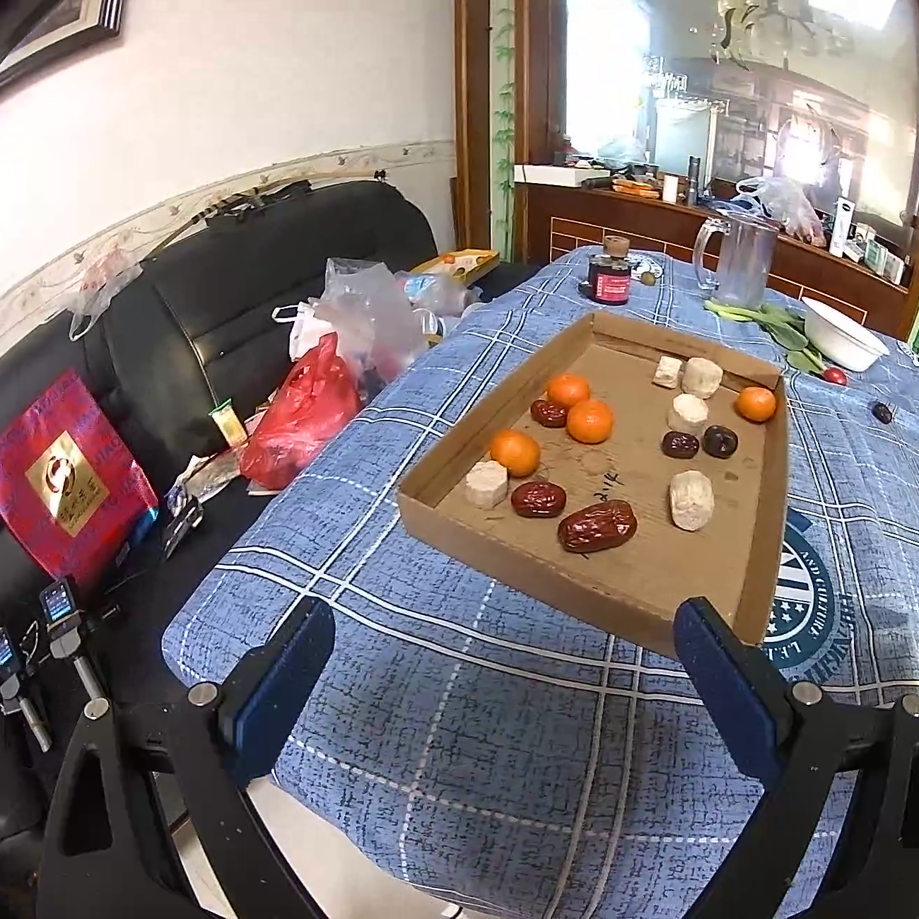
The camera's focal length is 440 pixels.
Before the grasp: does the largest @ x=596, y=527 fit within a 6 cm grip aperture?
yes
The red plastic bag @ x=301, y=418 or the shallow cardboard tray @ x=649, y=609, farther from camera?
the red plastic bag
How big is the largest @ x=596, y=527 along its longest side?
approx. 4.6 cm
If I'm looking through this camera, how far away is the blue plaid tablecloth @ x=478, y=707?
approx. 17.3 cm
